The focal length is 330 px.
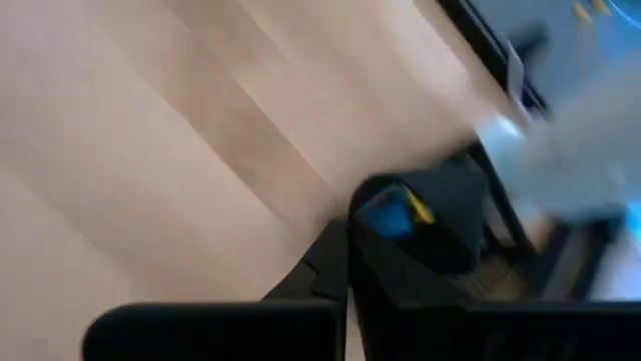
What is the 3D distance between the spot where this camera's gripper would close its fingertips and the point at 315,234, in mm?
144

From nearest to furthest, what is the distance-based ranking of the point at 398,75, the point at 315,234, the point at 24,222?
the point at 24,222, the point at 315,234, the point at 398,75

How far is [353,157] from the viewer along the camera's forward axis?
0.908 feet

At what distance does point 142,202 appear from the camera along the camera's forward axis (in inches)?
8.28

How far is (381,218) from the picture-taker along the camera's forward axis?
0.220 meters

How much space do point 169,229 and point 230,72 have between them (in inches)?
4.89

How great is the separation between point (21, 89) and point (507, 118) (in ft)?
1.395

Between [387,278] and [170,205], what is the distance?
0.186 meters

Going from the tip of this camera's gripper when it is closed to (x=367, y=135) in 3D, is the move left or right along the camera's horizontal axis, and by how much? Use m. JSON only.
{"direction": "right", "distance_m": 0.032}

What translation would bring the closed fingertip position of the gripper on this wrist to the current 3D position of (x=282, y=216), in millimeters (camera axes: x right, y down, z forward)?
(-37, 9, 134)

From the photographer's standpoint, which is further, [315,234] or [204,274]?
[315,234]

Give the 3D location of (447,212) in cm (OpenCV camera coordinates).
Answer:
(9.3, 2.4, 23.6)

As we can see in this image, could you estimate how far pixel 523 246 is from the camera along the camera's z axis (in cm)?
26.4

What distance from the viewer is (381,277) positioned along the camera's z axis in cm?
6.9

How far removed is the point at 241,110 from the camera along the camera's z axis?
0.812 feet

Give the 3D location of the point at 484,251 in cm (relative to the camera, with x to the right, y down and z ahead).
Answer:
(14.6, 6.4, 28.6)

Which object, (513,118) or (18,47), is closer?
(18,47)

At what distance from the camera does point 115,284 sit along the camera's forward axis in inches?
7.71

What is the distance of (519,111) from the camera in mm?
370

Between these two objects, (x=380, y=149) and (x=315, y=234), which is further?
(x=380, y=149)

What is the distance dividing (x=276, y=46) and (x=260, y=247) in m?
0.163

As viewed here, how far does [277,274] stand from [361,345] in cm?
8.5

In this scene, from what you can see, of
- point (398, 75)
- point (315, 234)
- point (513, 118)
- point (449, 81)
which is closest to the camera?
point (315, 234)

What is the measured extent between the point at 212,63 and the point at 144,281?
16.0 cm

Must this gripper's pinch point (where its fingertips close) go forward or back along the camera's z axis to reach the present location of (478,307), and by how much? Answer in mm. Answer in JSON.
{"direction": "back", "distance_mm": 73}

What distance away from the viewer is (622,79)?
22.3 centimetres

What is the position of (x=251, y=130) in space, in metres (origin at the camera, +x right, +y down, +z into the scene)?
(-0.051, -0.037, 0.248)
